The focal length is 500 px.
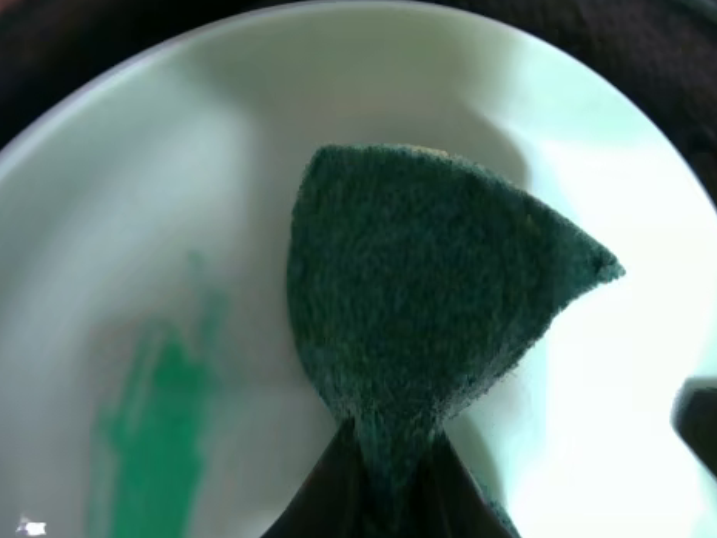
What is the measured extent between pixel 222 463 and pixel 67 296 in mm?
46

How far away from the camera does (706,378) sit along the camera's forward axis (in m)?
0.129

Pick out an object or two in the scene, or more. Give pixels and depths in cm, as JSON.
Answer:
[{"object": "dark green sponge", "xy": [432, 301], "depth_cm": 8.4}]

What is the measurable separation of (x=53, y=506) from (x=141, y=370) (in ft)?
0.094

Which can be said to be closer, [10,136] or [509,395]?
[10,136]

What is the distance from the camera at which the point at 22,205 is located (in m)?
0.091

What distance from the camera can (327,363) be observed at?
90 millimetres

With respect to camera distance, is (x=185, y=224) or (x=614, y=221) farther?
(x=614, y=221)

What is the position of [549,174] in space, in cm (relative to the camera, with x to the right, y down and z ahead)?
(4.9, -2.4, 12.6)

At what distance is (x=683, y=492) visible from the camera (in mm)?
130

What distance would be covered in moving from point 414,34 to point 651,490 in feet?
0.435

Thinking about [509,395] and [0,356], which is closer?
[0,356]

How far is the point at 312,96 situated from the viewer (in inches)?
4.24

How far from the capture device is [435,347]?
0.271 feet

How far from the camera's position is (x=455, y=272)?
85mm

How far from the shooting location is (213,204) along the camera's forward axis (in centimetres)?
10.7

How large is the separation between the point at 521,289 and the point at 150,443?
80 millimetres

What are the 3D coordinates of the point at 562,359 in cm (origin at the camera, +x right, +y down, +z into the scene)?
(5.4, 2.4, 12.8)
